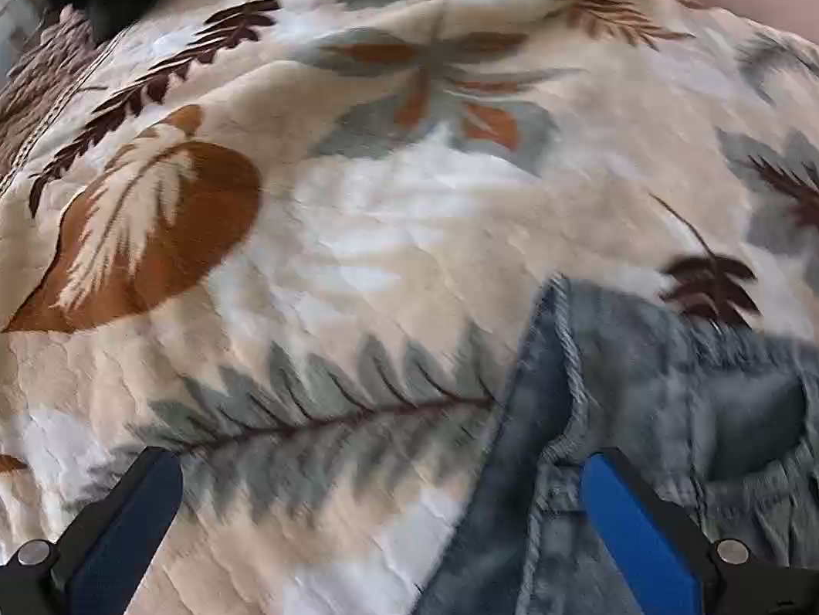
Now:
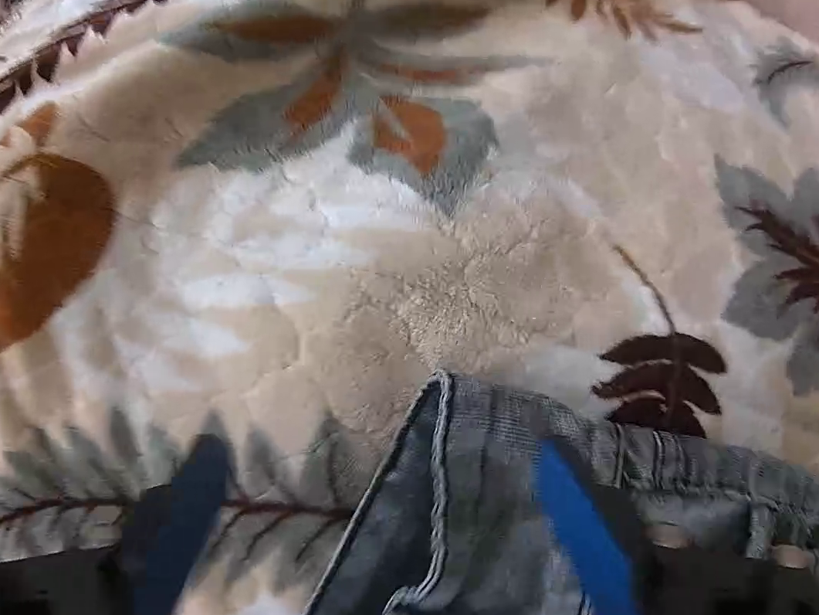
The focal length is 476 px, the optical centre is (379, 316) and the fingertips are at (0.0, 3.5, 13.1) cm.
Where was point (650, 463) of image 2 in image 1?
[714, 343]
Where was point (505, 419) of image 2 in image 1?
[607, 308]
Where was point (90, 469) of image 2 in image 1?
[248, 403]
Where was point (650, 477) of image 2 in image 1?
[716, 353]
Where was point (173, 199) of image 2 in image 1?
[310, 181]
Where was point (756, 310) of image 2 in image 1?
[770, 237]
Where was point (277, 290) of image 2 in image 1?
[416, 235]
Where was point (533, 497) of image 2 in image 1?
[635, 368]
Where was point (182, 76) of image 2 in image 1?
[309, 85]
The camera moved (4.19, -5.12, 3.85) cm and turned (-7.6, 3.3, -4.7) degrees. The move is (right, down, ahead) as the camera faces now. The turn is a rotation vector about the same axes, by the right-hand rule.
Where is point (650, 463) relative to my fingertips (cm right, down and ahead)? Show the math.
In image 1: (714, 343)
Lens distortion: noticeable, but triangulation still works here
Without the rotation = (714, 343) rotated by (7.6, -3.3, 4.7) degrees = (673, 305)
Parallax in y = 305 - 463 = -158 px
Pixels from centre = 305 - 316 = -11 px
Depth = (focal length · move down - pixels from centre · move ahead) / parallax = (476 · (-5.12) - (-11) · 3.85) / (-158) = (-2437.12 - (-42.35)) / (-158) = -2394.77 / (-158) = 15.2 cm
Right of the camera ≈ 10.2 cm
Down from the camera ≈ 5.6 cm
From the fingertips = (right, down, depth) - fingertips = (10.2, 5.6, 15.2) - (0.0, 3.5, 13.1) = (10.2, 2.1, 2.1) cm
Between the fingers? no
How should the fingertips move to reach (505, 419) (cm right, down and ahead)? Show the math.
In image 1: (607, 308)
Lens distortion: noticeable, but triangulation still works here
Without the rotation = (607, 308) rotated by (7.6, -3.3, 4.7) degrees = (578, 263)
Parallax in y = 263 - 419 = -156 px
Pixels from centre = 263 - 316 = -53 px
Depth = (focal length · move down - pixels from centre · move ahead) / parallax = (476 · (-5.12) - (-53) · 3.85) / (-156) = (-2437.12 - (-204.05)) / (-156) = -2233.07 / (-156) = 14.3 cm
Right of the camera ≈ 4.0 cm
Down from the camera ≈ 3.2 cm
From the fingertips = (right, down, depth) - fingertips = (4.0, 3.2, 14.3) - (0.0, 3.5, 13.1) = (4.0, -0.3, 1.2) cm
Between the fingers? maybe
